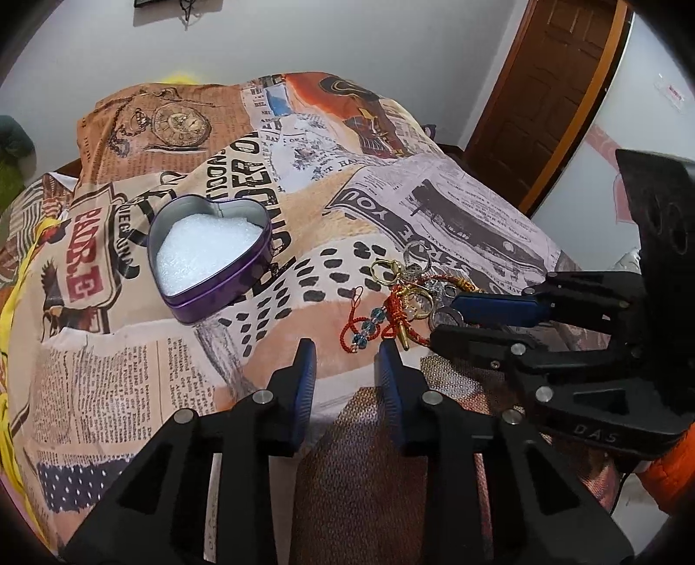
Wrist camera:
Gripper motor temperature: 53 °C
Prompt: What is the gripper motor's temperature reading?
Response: The gripper motor reads 53 °C.

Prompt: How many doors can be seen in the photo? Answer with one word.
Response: One

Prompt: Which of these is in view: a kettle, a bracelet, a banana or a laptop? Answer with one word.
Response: Bracelet

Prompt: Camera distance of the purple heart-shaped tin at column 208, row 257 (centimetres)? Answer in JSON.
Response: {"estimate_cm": 17.2}

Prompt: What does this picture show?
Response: A black gripper points at a pile of jewellery on a newspaper-print cloth, with an open heart-shaped tin nearby and another black gripper on the right.

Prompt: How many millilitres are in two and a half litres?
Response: 2500 millilitres

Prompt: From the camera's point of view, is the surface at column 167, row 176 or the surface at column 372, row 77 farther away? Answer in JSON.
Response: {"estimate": "surface at column 372, row 77"}

